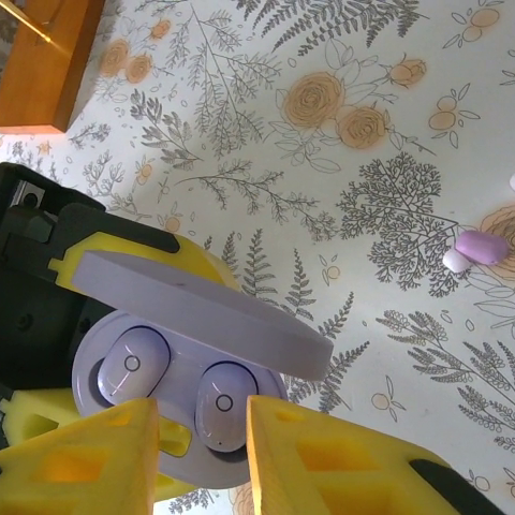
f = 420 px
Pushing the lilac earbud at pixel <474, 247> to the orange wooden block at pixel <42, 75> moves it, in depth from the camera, farther
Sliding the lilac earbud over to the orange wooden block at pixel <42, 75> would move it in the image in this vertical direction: up.
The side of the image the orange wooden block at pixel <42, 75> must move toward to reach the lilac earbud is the right.
